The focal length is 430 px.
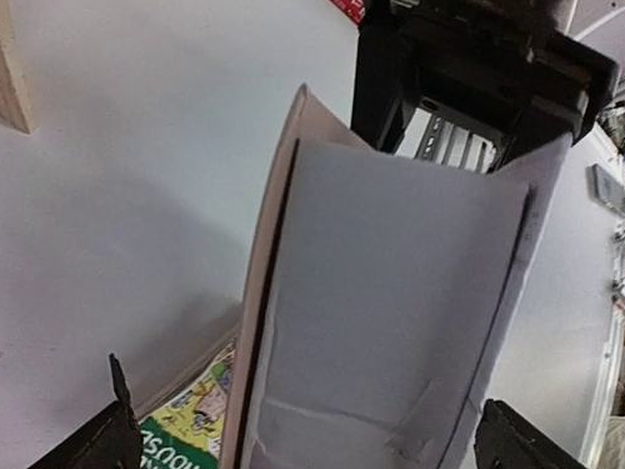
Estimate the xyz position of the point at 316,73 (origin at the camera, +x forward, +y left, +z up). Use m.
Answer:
(0.509, -0.006, 0.202)

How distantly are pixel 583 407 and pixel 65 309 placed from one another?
2.548ft

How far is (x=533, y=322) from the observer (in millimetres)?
576

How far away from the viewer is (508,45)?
0.419 ft

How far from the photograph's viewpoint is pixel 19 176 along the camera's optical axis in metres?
0.334

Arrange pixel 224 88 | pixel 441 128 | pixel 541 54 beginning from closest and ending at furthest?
pixel 541 54, pixel 224 88, pixel 441 128

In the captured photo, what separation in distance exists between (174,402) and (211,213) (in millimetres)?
184

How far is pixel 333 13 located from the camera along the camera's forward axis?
0.547m

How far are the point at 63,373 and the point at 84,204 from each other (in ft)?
0.512

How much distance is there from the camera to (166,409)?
0.323 m

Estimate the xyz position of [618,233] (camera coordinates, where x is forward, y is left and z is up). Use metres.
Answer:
(0.763, -0.663, -0.007)

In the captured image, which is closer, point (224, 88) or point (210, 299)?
point (210, 299)

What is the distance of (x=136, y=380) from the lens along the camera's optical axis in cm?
34.7

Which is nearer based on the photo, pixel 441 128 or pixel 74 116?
pixel 74 116

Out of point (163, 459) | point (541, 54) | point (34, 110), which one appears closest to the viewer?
point (541, 54)

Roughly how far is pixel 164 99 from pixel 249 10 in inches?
6.97

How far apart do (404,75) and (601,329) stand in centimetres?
77.4

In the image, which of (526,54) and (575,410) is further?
(575,410)

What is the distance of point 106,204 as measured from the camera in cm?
36.9

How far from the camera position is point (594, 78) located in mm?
122

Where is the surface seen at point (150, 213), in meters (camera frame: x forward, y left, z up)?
(0.386, 0.154, 0.019)

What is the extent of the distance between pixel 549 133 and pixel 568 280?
641mm

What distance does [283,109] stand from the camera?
476 millimetres
